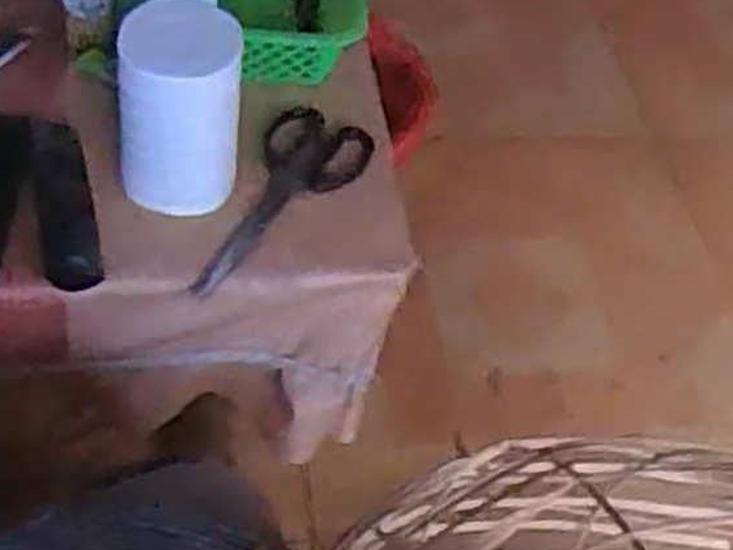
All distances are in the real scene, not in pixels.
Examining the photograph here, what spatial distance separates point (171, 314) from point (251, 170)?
12.9cm

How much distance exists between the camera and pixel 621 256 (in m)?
1.340

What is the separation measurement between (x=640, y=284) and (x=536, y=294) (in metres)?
0.133

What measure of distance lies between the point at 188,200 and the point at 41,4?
238 mm

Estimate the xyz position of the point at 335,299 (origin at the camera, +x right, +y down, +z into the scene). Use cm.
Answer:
(-2.2, 1.7, 72.2)

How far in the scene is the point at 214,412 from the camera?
2.673ft

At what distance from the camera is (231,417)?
2.690ft

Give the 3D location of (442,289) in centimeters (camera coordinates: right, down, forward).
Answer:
(9.6, 1.8, 131.1)

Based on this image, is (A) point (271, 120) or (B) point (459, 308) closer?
(A) point (271, 120)

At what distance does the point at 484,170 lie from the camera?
1.398 meters

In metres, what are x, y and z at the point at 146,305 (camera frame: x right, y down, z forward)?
(-0.148, 0.020, 0.693)

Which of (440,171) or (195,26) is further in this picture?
(440,171)

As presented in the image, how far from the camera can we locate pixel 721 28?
64.57 inches

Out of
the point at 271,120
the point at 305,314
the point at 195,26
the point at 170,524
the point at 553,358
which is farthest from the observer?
the point at 553,358

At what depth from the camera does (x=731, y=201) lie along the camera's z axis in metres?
1.424

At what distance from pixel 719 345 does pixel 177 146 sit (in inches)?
32.41

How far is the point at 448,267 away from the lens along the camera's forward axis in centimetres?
132.0

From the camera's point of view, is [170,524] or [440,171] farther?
[440,171]

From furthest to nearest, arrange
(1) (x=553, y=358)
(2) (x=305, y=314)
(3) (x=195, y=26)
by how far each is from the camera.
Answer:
(1) (x=553, y=358), (2) (x=305, y=314), (3) (x=195, y=26)

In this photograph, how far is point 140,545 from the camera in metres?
0.514

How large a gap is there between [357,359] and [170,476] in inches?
9.34

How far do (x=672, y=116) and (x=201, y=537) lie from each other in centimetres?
115.4

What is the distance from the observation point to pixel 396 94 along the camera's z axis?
3.443ft
